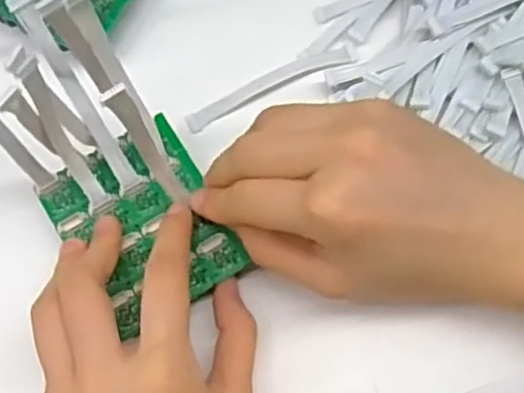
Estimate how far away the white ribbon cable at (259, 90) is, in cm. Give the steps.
Edges: (186, 123), (347, 49)
Physical span ≈ 8.8 cm
Span in pixels = √((347 − 186)² + (123 − 49)²) = 177 px
Focal length ≈ 670 px
Distance = focal length × physical span / span in pixels = 670 × 8.8 / 177 = 33.3 cm
